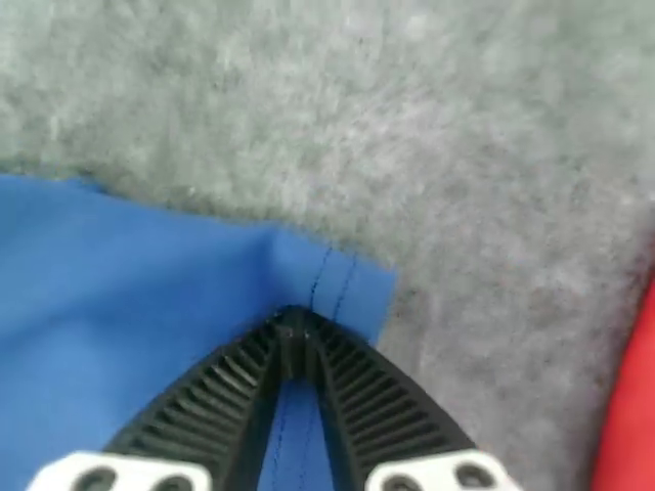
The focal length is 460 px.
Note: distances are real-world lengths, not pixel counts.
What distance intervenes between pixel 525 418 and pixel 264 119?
110 mm

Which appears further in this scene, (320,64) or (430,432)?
(320,64)

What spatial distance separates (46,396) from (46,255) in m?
0.039

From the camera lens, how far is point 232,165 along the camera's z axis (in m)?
0.117

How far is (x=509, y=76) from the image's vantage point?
4.69 inches

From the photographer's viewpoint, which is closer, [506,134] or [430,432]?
[430,432]

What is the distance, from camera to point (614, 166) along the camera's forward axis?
124mm

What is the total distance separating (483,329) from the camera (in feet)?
0.419

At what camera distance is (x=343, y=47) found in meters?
0.115

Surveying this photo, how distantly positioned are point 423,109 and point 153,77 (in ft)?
0.221

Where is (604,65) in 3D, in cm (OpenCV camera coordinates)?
(6.9, -4.7, 12.0)

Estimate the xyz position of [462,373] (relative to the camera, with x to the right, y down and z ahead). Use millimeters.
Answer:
(35, 36, 129)

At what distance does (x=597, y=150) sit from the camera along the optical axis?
0.403ft

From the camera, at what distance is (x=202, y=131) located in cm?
11.5

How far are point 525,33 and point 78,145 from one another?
115mm

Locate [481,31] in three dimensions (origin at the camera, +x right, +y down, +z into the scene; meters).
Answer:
(0.036, -0.054, 0.117)

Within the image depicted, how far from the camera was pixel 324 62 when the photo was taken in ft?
0.378

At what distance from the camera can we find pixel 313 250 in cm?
11.8

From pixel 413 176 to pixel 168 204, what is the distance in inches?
2.48

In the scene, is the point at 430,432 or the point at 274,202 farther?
the point at 274,202

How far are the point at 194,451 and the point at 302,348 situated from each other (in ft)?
0.138
